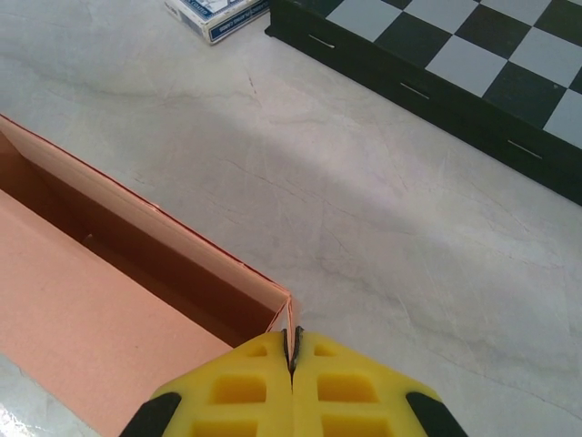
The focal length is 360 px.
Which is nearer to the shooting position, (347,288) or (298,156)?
(347,288)

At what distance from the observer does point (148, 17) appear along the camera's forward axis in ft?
1.03

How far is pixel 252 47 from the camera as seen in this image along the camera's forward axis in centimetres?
29.6

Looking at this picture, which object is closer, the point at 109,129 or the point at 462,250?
the point at 462,250

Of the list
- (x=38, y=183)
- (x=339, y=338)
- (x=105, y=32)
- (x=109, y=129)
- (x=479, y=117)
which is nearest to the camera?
(x=38, y=183)

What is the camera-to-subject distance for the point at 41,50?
0.30 meters

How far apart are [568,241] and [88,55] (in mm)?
382

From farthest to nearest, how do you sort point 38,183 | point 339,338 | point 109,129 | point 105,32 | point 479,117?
1. point 105,32
2. point 109,129
3. point 479,117
4. point 339,338
5. point 38,183

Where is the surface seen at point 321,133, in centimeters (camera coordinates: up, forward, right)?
(6.3, 26.0, 2.5)

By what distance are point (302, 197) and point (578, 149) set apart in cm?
16.4

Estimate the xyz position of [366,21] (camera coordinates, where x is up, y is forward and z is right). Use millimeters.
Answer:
(139, 249, 56)

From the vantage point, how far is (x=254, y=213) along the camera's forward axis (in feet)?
0.77

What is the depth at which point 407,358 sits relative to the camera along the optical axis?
0.20 meters

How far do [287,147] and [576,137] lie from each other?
0.18 meters

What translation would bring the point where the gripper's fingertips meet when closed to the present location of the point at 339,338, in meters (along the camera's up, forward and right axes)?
(-0.032, 0.110, 0.029)

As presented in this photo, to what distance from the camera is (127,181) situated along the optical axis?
0.807ft

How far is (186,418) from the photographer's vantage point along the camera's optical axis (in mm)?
56

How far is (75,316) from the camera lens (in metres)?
0.11

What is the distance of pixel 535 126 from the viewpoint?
0.21 m

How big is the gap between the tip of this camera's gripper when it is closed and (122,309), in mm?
55

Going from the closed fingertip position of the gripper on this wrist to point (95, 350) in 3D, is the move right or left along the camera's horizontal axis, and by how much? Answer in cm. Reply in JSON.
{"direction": "left", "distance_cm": 5.9}

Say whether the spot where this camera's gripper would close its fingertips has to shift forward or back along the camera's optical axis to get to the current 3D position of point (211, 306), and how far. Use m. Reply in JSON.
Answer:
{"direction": "forward", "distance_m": 0.085}

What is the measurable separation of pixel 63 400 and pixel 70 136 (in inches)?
8.58

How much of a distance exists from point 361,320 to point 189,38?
26.4cm

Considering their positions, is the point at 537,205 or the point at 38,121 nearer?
the point at 537,205

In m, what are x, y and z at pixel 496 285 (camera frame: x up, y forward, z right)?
(-0.040, 0.214, 0.126)

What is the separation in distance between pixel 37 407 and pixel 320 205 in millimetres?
197
